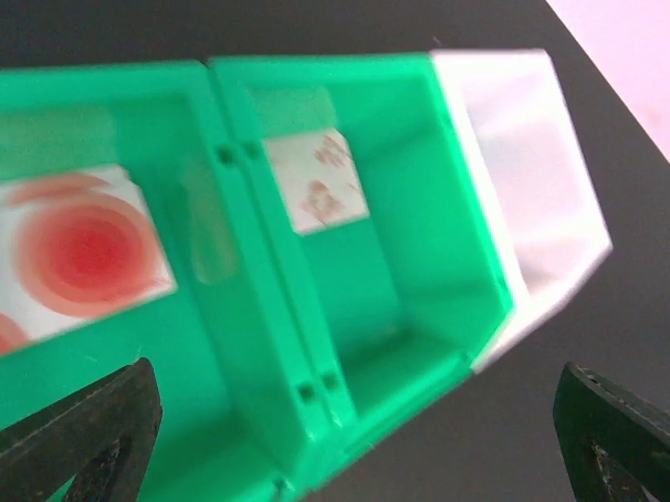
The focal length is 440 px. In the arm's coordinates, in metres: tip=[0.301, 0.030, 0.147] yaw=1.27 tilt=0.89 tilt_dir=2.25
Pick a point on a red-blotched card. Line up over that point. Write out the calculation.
Red-blotched card: at (79, 253)
Where the gripper would land: (196, 369)
Offset right in the picture ≈ -0.056 m
Offset up in the picture ≈ 0.048 m
Picture right, in the arm's axes = (cos(yaw), sin(yaw)) = (cos(1.27), sin(1.27)) = (0.296, 0.955)
Picture up, in the arm's axes = (-sin(yaw), cos(yaw)) = (-0.955, 0.296)
Move = offset right × picture right + offset up × picture up = -0.056 × (0.296, 0.955) + 0.048 × (-0.955, 0.296) = (-0.062, -0.039) m
New position = tip + move = (0.301, 0.030) + (-0.062, -0.039) = (0.239, -0.009) m
Distance to move = √((-0.062)² + (-0.039)²) = 0.073 m
Lined up before the move (within 0.02 m)? 0.073 ≥ 0.02, so no
